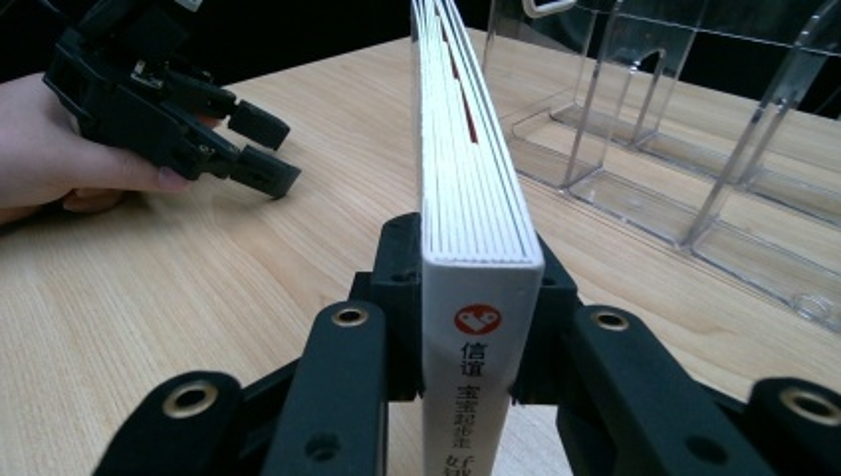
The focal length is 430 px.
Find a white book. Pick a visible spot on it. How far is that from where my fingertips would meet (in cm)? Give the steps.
Where the fingertips would meet: pixel (453, 262), depth ≈ 11.2 cm
White book: pixel (480, 246), depth ≈ 6.4 cm
Forward = object depth − fingertip depth = 6.4 − 11.2 = -4.8 cm
Right of the fingertips ≈ 0.0 cm
Down from the fingertips ≈ -0.5 cm
Total distance = √(forward² + right² + down²) = √((-4.8)² + 0.0² + (-0.5)²) = 4.8 cm
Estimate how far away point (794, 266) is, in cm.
23.9
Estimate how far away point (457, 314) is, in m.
0.07
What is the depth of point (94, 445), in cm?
16.4
